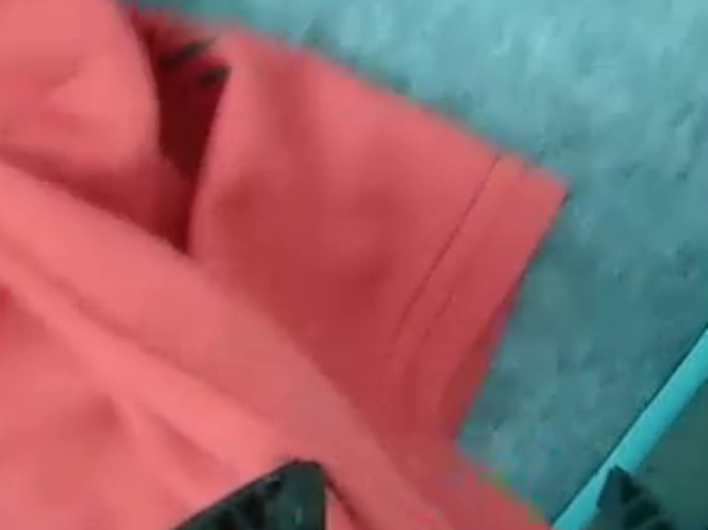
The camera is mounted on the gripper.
Operator: How far into the scene is point (649, 58), counting from the camera? Round it. Reply in plain English.
Robot: Approximately 21 cm.
Operator: Camera distance of point (617, 357)? Round it. Reply in plain English.
Robot: 22 cm or so.
Operator: Let me know the depth of point (79, 83). Round it. Reply in plain English.
Robot: 18 cm, roughly.
Operator: Could you work out the distance between point (509, 136) and point (79, 83)? Round it. Reply in plain English.
Robot: ~9 cm
Operator: Guess how far point (71, 450) is from the lens. Round it. Reply in plain English.
Robot: 20 cm or so.
